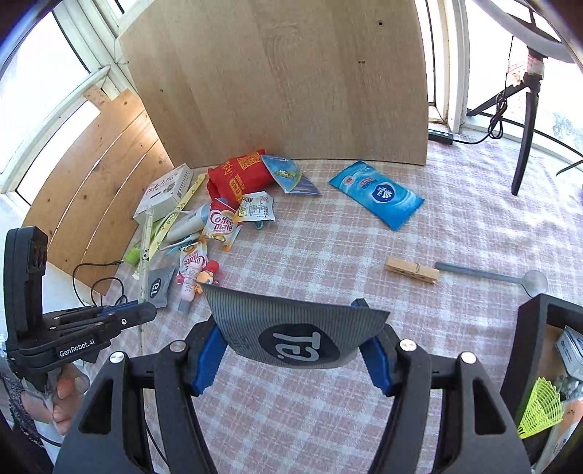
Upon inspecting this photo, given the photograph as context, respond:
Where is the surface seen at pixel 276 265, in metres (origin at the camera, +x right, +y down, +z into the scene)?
(-0.018, 0.026, 0.271)

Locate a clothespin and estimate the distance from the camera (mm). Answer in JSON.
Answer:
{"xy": [412, 270], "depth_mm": 203}

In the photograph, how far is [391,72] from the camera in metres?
0.195

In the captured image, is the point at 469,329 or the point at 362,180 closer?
the point at 469,329

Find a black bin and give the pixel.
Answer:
(539, 328)

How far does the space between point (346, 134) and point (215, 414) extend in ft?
1.325

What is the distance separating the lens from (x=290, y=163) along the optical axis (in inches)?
13.51

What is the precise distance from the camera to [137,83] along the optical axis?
0.310m

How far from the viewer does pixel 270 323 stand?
0.084 m

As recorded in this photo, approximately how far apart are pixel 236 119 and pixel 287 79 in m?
0.119

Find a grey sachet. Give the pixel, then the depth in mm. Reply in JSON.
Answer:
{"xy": [291, 328], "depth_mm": 83}

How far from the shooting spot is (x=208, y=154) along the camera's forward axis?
41.7cm

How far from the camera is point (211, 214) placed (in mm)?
289

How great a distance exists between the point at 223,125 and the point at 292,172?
16.5 centimetres

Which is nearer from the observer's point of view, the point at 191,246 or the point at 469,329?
the point at 469,329

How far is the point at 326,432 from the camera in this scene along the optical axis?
158 mm

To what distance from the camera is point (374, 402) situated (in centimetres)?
16.1

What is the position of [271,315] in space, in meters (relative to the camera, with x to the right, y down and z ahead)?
(-0.008, 0.027, 0.082)

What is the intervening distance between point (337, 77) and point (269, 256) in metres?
0.252

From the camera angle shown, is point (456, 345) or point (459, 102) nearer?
point (456, 345)
